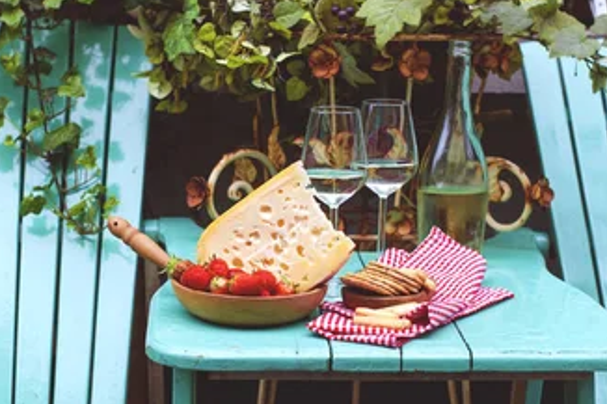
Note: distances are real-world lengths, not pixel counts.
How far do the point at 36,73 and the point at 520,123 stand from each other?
1.02 m

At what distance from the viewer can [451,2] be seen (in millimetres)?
2222

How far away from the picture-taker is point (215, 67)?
7.41 feet

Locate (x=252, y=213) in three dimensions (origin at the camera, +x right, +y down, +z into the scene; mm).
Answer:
(-69, 15, 1838)

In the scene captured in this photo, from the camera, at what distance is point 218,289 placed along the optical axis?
1.75 m

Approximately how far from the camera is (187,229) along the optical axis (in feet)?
7.68

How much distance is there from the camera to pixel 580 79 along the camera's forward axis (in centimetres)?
239

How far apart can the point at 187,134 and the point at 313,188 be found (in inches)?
30.5

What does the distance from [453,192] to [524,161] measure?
0.73 meters

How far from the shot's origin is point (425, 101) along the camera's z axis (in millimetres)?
2553

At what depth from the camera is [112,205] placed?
7.59ft

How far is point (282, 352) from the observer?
64.7 inches

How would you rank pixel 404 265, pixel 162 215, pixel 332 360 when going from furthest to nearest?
pixel 162 215, pixel 404 265, pixel 332 360

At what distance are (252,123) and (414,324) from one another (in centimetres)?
104

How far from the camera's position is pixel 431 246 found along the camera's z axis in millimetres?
2055

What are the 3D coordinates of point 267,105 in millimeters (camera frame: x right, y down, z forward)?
(-68, -180, 2535)

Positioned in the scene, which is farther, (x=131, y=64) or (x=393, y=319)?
(x=131, y=64)

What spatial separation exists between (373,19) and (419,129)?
453 mm

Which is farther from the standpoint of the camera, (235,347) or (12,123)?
(12,123)

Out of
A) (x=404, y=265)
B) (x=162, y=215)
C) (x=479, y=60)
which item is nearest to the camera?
(x=404, y=265)

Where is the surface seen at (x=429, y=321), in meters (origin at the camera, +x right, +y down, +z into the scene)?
(0.16, 0.15, 1.75)

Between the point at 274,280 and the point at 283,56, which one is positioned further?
the point at 283,56

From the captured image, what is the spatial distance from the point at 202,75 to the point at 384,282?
62 centimetres
